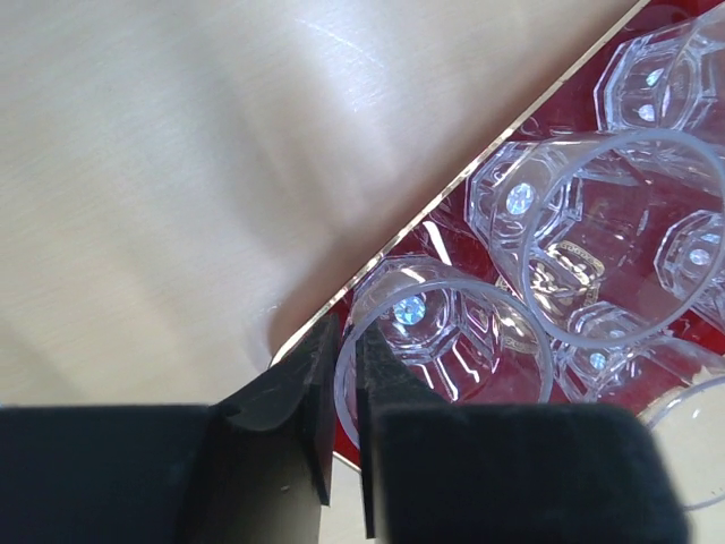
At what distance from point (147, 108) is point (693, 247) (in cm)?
22.1

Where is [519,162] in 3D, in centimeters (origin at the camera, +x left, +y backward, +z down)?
(-6.0, -17.2, -4.5)

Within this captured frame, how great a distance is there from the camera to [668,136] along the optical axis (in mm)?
171

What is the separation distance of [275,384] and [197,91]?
119mm

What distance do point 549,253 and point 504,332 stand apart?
0.133ft

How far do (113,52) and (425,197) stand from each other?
0.406ft

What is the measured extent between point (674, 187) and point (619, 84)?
46 mm

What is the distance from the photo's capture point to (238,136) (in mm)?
165

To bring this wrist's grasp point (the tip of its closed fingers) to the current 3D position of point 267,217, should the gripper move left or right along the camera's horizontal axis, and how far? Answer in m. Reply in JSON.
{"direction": "left", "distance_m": 0.033}

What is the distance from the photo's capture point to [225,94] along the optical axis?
0.521 ft

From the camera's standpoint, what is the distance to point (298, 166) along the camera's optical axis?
17.2 cm

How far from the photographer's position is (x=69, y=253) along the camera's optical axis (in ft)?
0.559

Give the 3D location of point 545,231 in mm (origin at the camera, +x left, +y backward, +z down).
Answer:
(-74, -182, -19)

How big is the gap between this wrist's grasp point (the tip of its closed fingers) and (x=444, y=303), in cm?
4.6

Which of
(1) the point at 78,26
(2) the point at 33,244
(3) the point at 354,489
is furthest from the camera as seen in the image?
(3) the point at 354,489

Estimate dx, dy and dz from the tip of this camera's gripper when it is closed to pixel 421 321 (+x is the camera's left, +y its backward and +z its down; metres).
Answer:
(-0.029, -0.030, 0.001)

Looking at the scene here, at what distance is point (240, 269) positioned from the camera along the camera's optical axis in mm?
184

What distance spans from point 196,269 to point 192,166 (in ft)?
0.136

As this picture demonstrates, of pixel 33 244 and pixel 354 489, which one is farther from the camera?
pixel 354 489

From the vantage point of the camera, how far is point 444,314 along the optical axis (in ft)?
0.588

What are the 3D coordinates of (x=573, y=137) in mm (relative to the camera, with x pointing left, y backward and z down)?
(-80, -170, -54)

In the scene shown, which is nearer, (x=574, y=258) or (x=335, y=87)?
(x=335, y=87)

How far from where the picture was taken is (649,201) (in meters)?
0.178

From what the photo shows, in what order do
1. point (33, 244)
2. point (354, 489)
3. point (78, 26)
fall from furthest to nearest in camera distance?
1. point (354, 489)
2. point (33, 244)
3. point (78, 26)

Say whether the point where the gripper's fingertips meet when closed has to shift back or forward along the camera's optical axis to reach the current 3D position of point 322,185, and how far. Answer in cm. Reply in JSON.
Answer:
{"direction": "forward", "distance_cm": 2.7}

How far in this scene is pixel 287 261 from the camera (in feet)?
0.608

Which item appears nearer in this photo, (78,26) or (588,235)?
(78,26)
